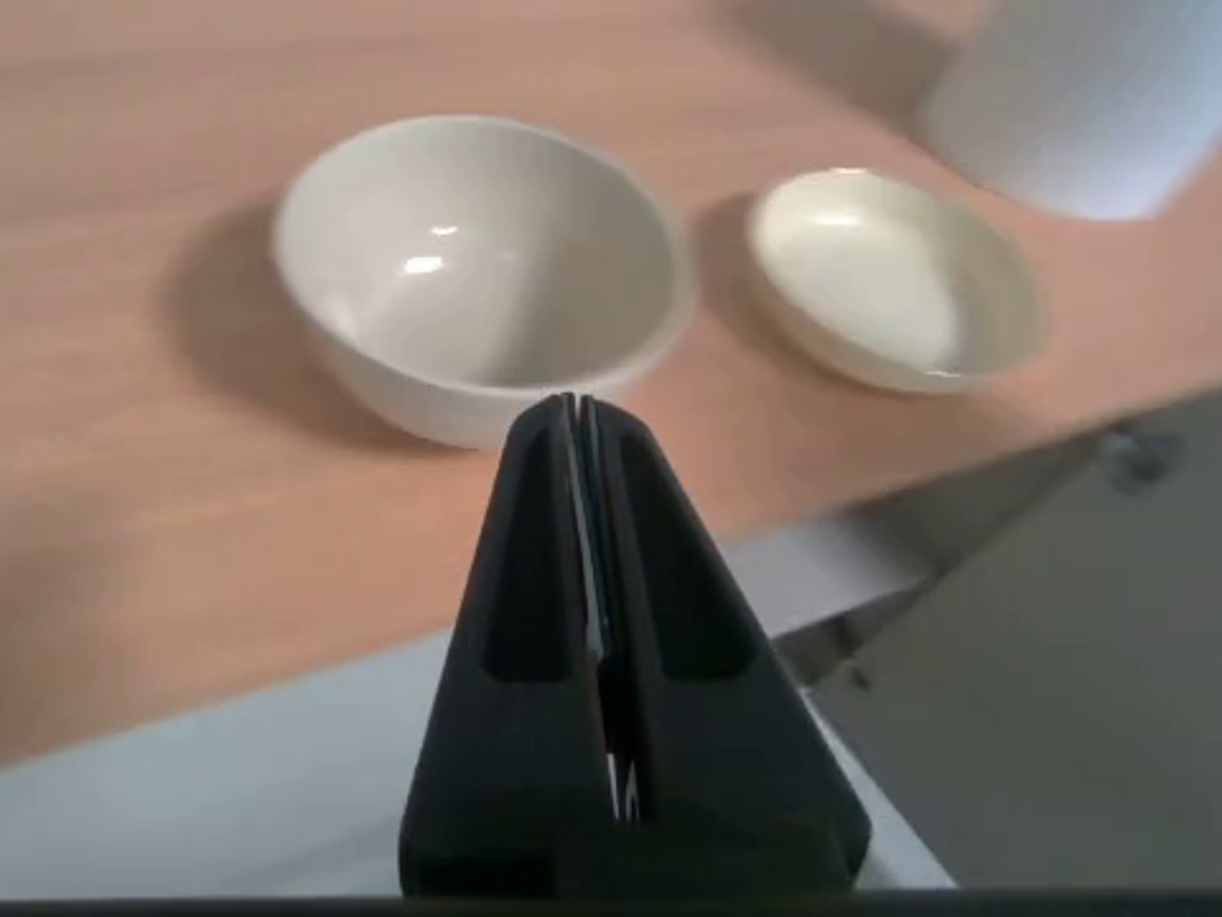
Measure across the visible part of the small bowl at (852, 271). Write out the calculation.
Real span ≈ 14.2 cm
Edges: (748, 237), (1043, 335)
Span in the image = sqrt((1043 - 748)^2 + (335 - 237)^2) = 311 px
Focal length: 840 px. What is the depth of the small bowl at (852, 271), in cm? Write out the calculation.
Distance = focal length * real span / span in the image = 840 * 14.2 / 311 = 38.4 cm
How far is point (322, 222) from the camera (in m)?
0.310
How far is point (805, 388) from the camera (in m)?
0.369
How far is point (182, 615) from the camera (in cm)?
27.6
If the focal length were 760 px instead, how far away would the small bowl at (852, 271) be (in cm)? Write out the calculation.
Distance = focal length * real span / span in the image = 760 * 14.2 / 311 = 34.7 cm
